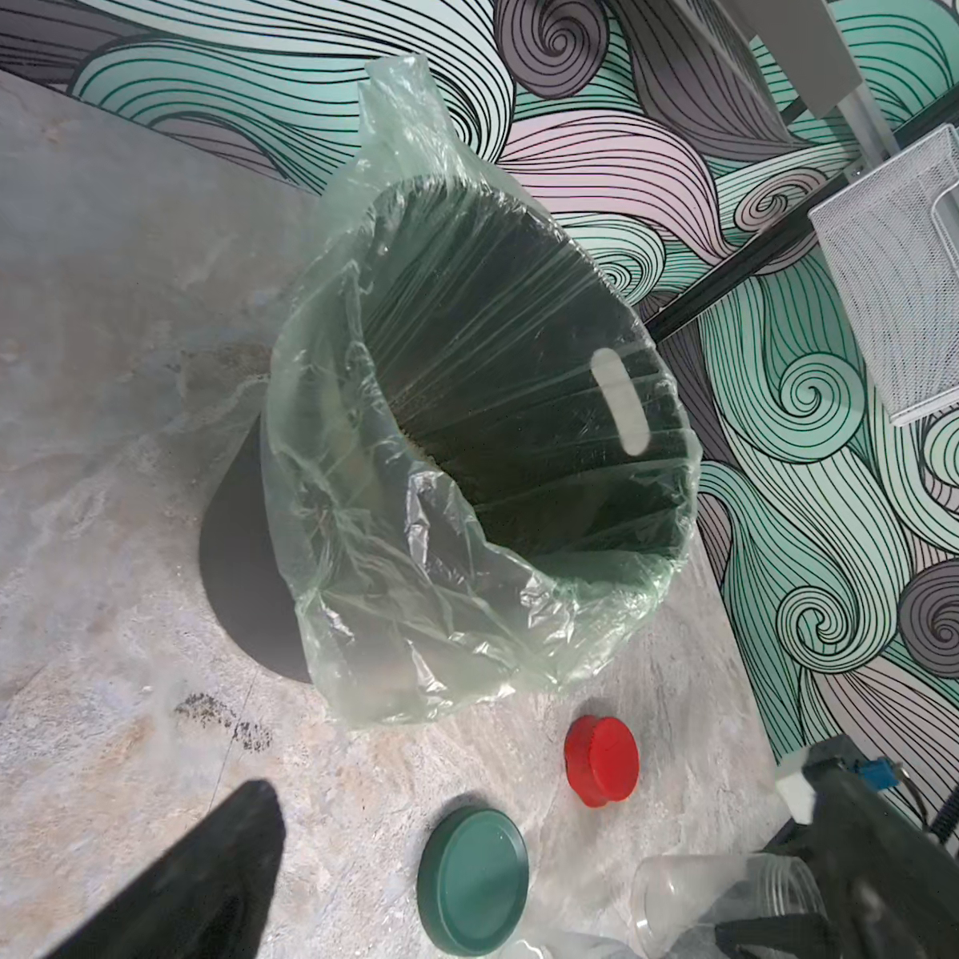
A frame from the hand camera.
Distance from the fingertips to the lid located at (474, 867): 0.342 metres.
